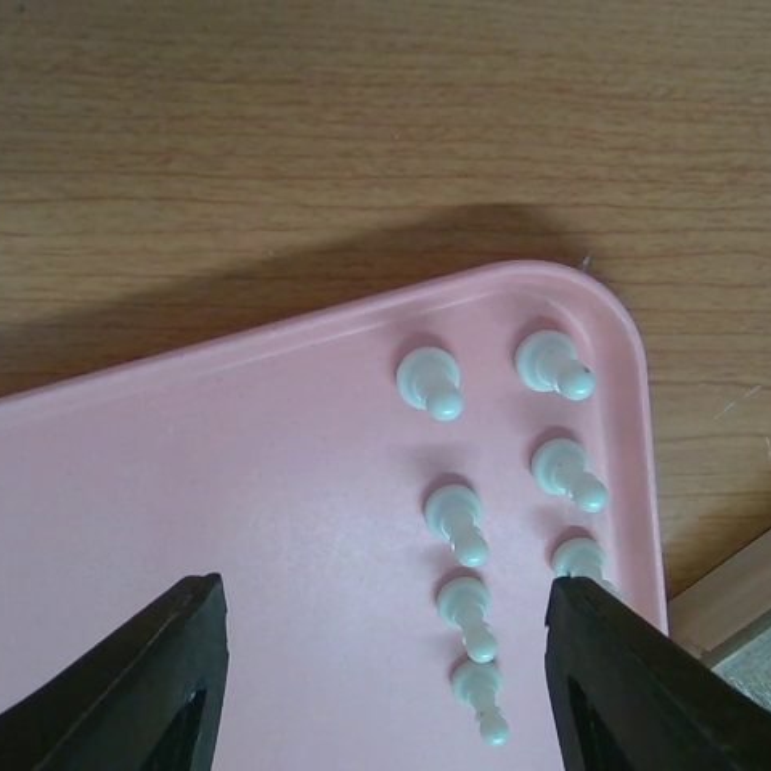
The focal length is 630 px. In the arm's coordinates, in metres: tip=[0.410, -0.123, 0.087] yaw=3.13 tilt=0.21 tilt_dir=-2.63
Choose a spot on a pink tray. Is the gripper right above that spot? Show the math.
Pink tray: at (167, 484)
Where the gripper would land: (339, 434)
Error right in the image ≈ -0.044 m
Error up in the image ≈ -0.012 m
Image right, in the arm's axes = (cos(yaw), sin(yaw)) = (cos(3.13), sin(3.13)) = (-1.000, 0.012)
Image up, in the arm's axes = (-sin(yaw), cos(yaw)) = (-0.012, -1.000)
Move = error right × image right + error up × image up = -0.044 × (-1.000, 0.012) + (-0.012) × (-0.012, -1.000) = (0.044, 0.011) m
Goal = tip + move = (0.410, -0.123) + (0.044, 0.011) = (0.454, -0.112) m
Distance to move = √(0.044² + 0.011²) = 0.045 m
Lined up (within 0.02 m)? 0.045 ≥ 0.02, so no
